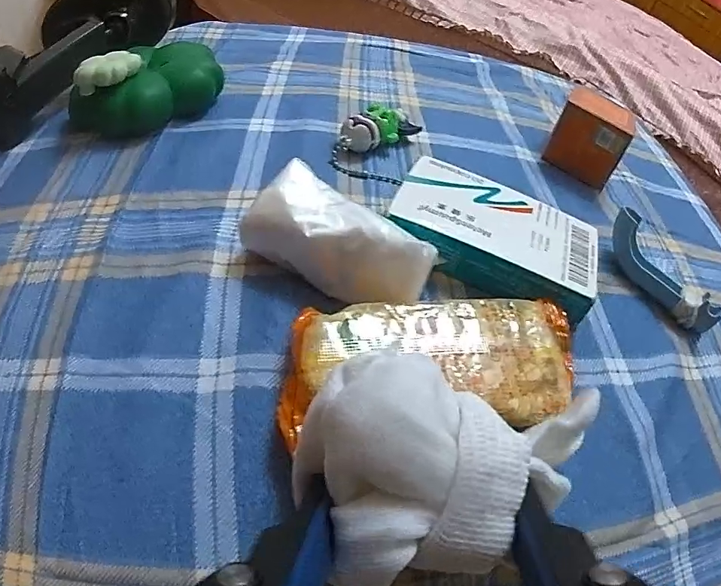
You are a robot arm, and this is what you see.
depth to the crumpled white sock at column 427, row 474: 89 millimetres
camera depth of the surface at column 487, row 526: 88 millimetres
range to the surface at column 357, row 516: 92 millimetres
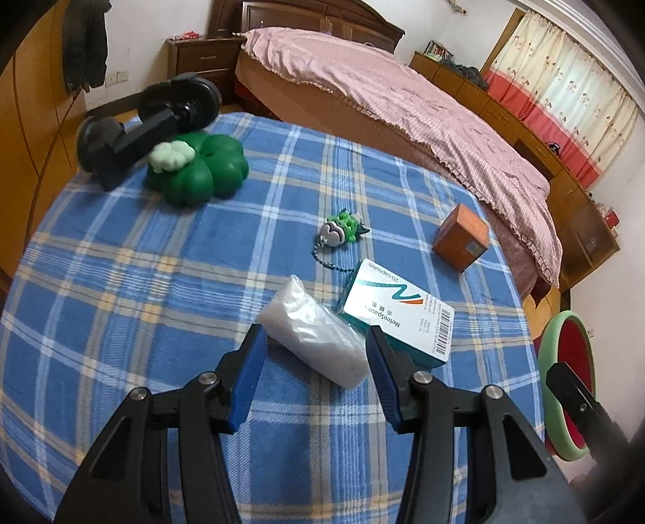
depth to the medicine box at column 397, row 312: 160 millimetres
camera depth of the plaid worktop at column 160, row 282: 142 millimetres
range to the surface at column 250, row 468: 98 millimetres
